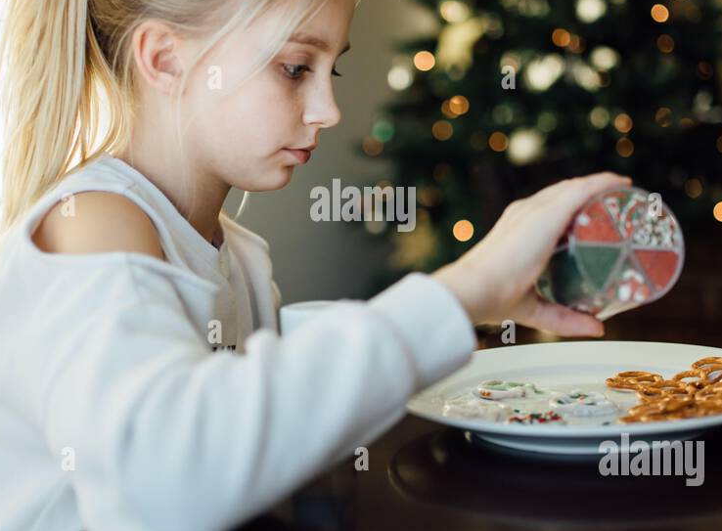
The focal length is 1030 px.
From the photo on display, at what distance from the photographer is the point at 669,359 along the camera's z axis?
2.95 feet

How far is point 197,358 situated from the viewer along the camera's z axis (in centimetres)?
66

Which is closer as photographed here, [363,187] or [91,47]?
[91,47]

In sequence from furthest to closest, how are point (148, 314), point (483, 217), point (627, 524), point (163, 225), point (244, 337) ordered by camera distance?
point (483, 217) → point (244, 337) → point (163, 225) → point (148, 314) → point (627, 524)

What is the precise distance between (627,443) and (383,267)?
3.02 metres

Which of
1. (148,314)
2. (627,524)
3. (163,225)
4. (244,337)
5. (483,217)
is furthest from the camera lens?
(483,217)

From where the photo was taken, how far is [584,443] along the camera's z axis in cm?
69

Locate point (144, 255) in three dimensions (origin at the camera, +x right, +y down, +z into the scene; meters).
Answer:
(-0.16, -0.01, 0.76)

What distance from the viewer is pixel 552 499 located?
0.62m

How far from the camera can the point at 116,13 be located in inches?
42.9

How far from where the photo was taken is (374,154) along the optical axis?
3.26 metres

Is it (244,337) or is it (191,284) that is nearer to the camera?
(191,284)

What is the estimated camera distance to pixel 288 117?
1032 millimetres

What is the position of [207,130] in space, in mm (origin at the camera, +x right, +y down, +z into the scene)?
(-154, -136, 1041)

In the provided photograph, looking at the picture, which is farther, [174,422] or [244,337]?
[244,337]

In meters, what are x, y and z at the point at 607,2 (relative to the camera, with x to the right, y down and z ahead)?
(0.75, -0.80, 3.14)

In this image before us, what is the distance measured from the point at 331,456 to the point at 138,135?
56 cm

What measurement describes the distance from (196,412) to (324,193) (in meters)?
2.74

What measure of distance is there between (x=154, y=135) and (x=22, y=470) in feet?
1.25

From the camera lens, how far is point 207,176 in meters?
1.09

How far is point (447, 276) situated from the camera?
71cm

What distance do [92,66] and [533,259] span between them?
61 cm

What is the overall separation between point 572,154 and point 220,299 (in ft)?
7.23
